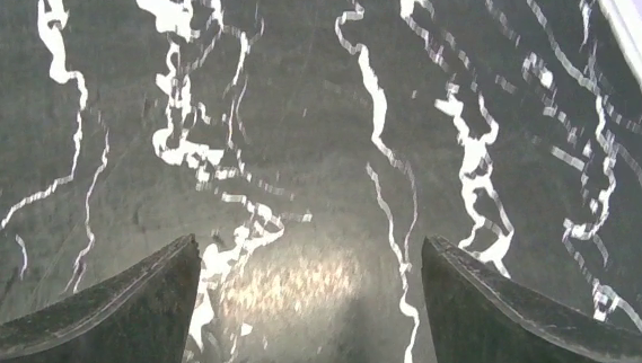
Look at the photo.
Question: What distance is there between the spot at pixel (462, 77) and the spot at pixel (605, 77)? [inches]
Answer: approximately 3.2 inches

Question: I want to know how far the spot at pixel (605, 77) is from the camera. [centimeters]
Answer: approximately 26.0 centimeters

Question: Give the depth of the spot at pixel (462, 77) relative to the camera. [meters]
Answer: approximately 0.248 meters

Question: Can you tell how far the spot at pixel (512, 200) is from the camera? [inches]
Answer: approximately 9.0 inches

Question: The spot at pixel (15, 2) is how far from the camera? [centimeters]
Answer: approximately 22.8 centimeters

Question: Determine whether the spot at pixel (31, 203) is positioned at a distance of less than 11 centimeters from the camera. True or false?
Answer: false

